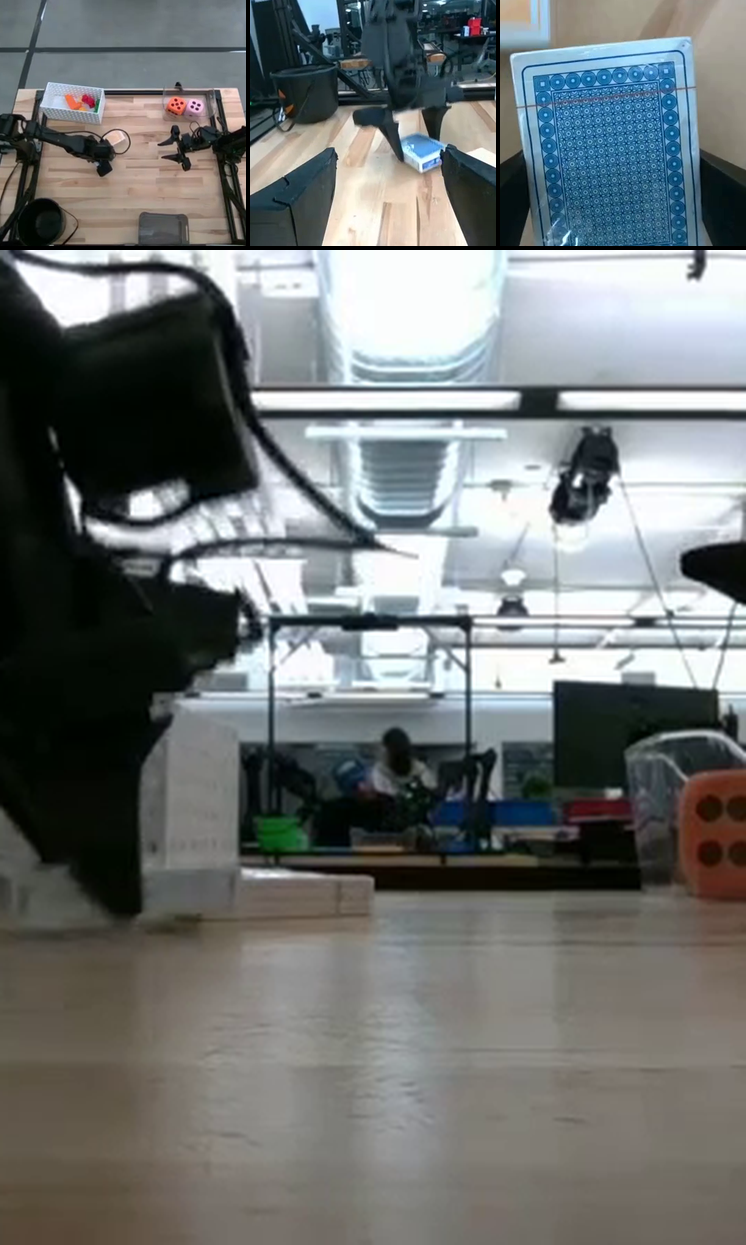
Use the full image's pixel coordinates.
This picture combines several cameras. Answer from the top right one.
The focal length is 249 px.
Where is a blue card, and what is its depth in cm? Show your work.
Position in the image: (609, 155)
Opposite edges: (524, 157), (698, 142)
Apparent size = sqrt((698 - 524)^2 + (157 - 142)^2) = 175 px
Actual size: about 6.1 cm
Distance = focal length * actual size / apparent size = 249 * 6.1 / 175 = 8.7 cm
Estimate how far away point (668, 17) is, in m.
0.116
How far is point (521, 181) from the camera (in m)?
0.085
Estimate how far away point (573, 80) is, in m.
0.085
